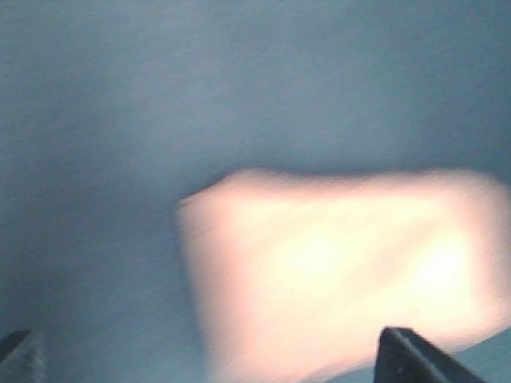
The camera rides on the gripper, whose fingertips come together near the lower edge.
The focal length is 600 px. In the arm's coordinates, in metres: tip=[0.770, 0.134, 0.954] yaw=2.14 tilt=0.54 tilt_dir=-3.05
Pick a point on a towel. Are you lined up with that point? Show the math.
Towel: pixel (352, 270)
Going straight down, the gripper lands at: (97, 312)
Offset right in the picture: about 0.151 m
Offset up in the picture: about 0.024 m
Picture right, in the arm's axes = (cos(yaw), sin(yaw)) = (cos(2.14), sin(2.14)) = (-0.539, 0.842)
Picture up, in the arm's axes = (-sin(yaw), cos(yaw)) = (-0.842, -0.539)
Move = offset right * picture right + offset up * picture up = 0.151 * (-0.539, 0.842) + 0.024 * (-0.842, -0.539) = (-0.102, 0.114) m
Goal = tip + move = (0.770, 0.134) + (-0.102, 0.114) = (0.668, 0.248) m
Length of the move = sqrt((-0.102)^2 + 0.114^2) = 0.153 m
Lined up (within 0.02 m)? 0.153 >= 0.02, so no
